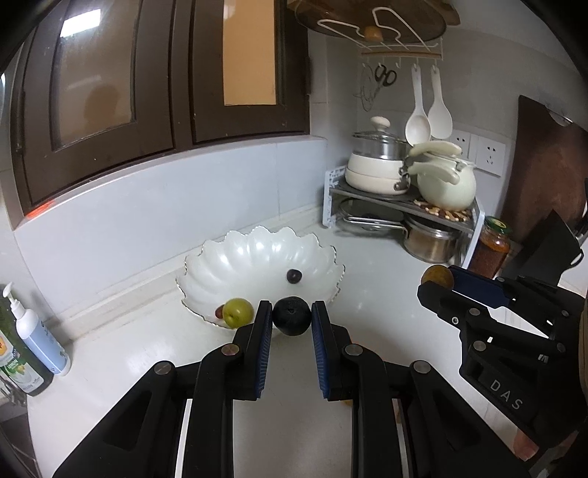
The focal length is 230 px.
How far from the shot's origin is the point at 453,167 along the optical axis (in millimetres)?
375

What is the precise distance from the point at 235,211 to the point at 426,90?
55.8 cm

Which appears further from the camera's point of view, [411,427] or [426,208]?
[426,208]

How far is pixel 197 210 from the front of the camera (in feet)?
1.37

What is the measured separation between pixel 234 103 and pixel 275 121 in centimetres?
12.7

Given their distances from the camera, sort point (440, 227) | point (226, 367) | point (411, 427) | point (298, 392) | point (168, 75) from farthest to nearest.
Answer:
point (440, 227)
point (168, 75)
point (298, 392)
point (226, 367)
point (411, 427)

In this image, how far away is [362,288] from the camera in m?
0.43

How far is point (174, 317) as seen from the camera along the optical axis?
357mm

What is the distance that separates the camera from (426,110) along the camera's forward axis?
409 mm

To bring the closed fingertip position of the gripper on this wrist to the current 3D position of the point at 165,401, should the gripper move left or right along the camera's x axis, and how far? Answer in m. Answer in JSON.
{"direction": "left", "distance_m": 0.039}

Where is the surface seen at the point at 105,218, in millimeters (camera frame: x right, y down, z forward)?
(-319, -54, 287)

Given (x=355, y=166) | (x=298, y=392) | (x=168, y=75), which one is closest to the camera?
(x=298, y=392)

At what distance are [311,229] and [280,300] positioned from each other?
1.729 ft

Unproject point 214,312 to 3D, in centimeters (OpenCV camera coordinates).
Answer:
(-12.7, 10.4, 34.9)

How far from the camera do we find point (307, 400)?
0.789 feet

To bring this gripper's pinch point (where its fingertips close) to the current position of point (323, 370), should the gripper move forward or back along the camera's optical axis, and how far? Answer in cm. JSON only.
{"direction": "back", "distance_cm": 5.5}

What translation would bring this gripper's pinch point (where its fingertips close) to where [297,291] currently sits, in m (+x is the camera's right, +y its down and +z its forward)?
(0.011, 0.041, 0.278)

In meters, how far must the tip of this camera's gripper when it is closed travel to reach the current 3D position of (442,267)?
0.11

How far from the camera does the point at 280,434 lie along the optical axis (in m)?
0.20

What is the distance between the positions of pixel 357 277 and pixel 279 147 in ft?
1.12

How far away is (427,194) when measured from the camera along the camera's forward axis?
454 millimetres

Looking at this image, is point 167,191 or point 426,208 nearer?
point 167,191

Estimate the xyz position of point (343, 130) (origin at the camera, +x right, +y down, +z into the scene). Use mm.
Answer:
(162, -369, 620)

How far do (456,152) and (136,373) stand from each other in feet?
2.34

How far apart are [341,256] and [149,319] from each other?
0.44 m

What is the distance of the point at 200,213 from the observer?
0.42m

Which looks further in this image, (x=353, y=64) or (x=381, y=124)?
(x=353, y=64)
